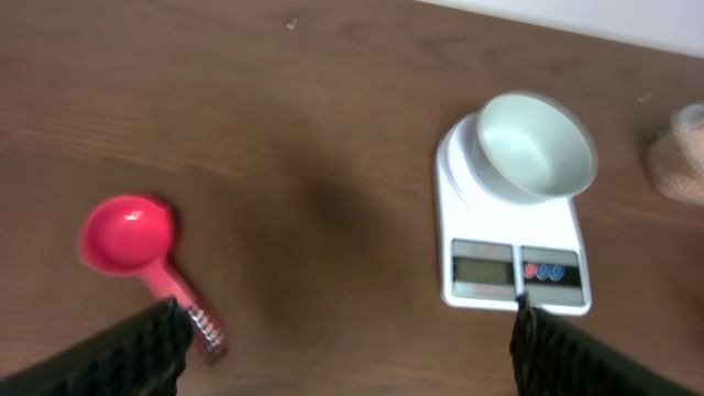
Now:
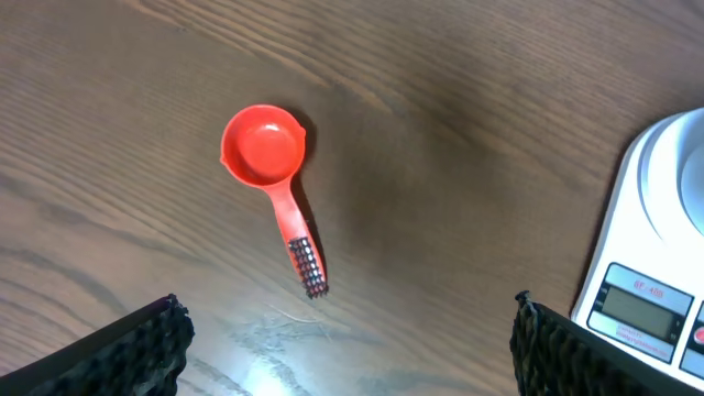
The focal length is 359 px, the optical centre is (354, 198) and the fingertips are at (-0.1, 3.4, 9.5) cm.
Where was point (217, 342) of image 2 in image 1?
out of view
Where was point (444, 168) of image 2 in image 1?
[305, 211]
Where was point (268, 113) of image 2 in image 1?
[126, 205]
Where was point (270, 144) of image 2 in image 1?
[134, 231]
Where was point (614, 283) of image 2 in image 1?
[459, 255]
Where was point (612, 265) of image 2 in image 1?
[453, 242]
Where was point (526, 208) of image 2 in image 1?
[380, 223]
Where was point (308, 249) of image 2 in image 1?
[196, 317]
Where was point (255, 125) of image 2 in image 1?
[115, 219]
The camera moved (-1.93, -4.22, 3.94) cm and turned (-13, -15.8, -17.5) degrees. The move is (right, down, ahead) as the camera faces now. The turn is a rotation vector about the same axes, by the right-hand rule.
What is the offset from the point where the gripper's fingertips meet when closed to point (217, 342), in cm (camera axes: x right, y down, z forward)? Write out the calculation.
In image 1: out of view, so can't triangulate
Depth by eye ≈ 27.3 cm
Right of the camera ≈ -10.6 cm
Down from the camera ≈ 11.1 cm
From the fingertips = (right, down, depth) - fingertips = (-10.6, 11.1, 27.3) - (-0.1, 3.4, 9.5) = (-10.5, 7.7, 17.8) cm
Between the fingers? no
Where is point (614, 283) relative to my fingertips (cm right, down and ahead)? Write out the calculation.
In image 1: (459, 255)
Lens distortion: small
Without the rotation = (459, 255) rotated by (13, 15.8, 17.5) degrees = (561, 224)
Shift in y = 224 - 283 = -59 px
Pixels from centre = 224 - 198 = 26 px
Depth = (focal length × move down - pixels from centre × move ahead) / shift = (359 × (-4.22) - 26 × 3.94) / (-59) = (-1514.98 - 102.44) / (-59) = -1617.42 / (-59) = 27.4 cm
Right of the camera ≈ 20.1 cm
Down from the camera ≈ 6.5 cm
From the fingertips = (right, down, depth) - fingertips = (20.1, 6.5, 27.4) - (-0.1, 3.4, 9.5) = (20.2, 3.1, 17.9) cm
Between the fingers? no
